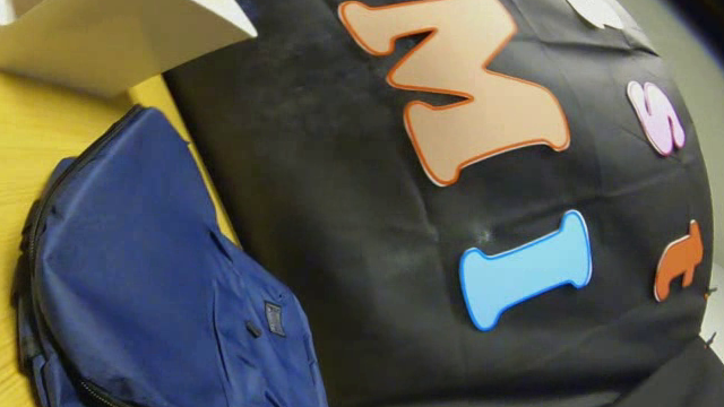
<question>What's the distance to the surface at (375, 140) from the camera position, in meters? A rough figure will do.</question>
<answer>Roughly 0.60 m.</answer>
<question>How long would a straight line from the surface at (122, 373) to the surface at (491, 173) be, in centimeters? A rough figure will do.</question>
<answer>Roughly 61 cm.</answer>
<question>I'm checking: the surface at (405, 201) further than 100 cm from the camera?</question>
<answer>No.</answer>
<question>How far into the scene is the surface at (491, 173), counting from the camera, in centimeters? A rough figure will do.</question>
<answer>Roughly 61 cm.</answer>
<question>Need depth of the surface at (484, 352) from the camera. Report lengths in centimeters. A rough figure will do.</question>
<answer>Roughly 65 cm.</answer>
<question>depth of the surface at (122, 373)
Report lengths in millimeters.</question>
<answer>Roughly 128 mm.</answer>
